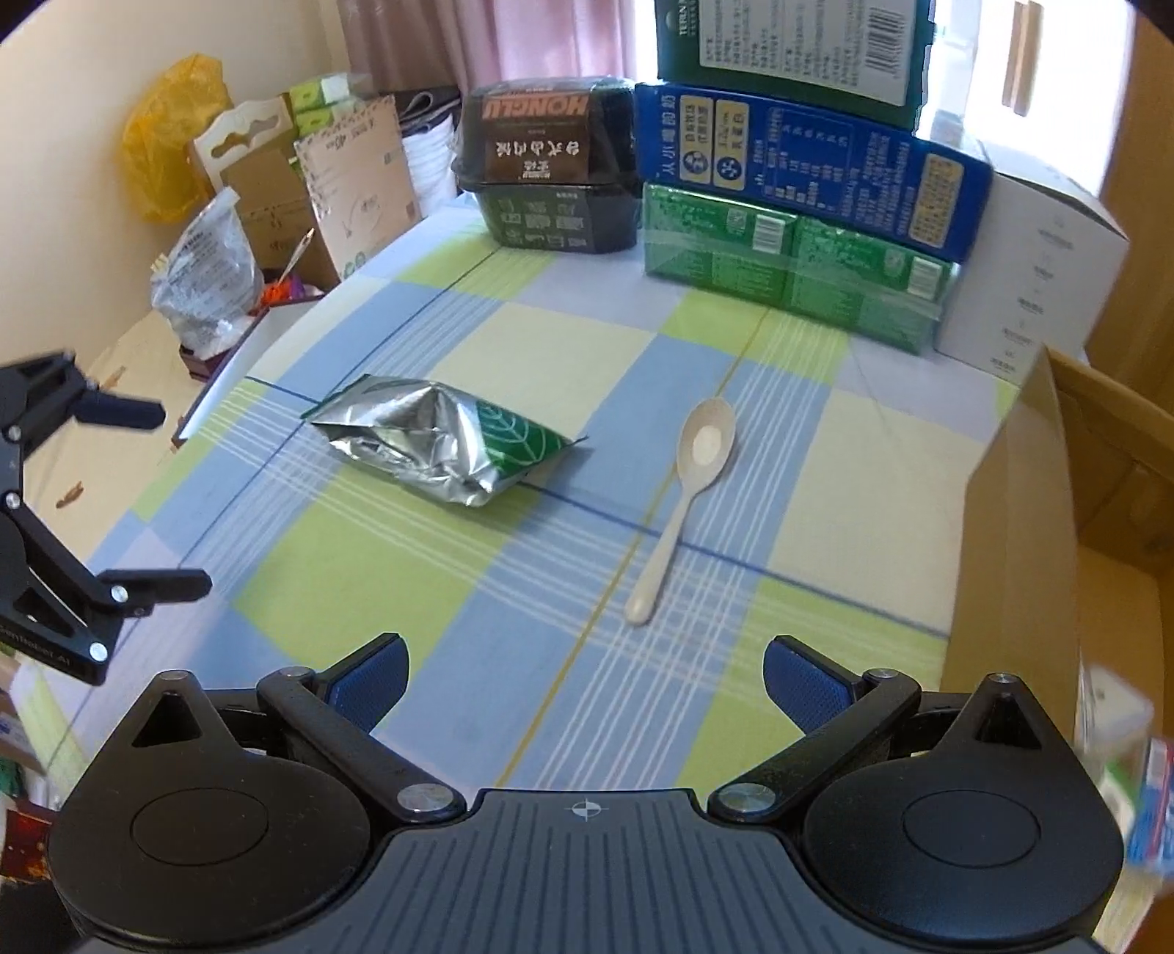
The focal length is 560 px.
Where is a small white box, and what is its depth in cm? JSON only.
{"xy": [1017, 282], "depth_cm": 30.7}
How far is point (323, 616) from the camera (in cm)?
30.6
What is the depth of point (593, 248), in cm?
50.0
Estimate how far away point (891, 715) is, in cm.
7.1
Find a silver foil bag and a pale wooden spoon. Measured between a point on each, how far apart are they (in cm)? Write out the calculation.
Silver foil bag: pixel (438, 439), depth ≈ 33.3 cm
Pale wooden spoon: pixel (706, 435), depth ≈ 35.0 cm
Offset across the image ≈ 16.9 cm
Depth offset = 35.0 - 33.3 = 1.7 cm
Distance = √(offset across the image² + depth offset²) = √(16.9² + 1.7²) = 17.0 cm
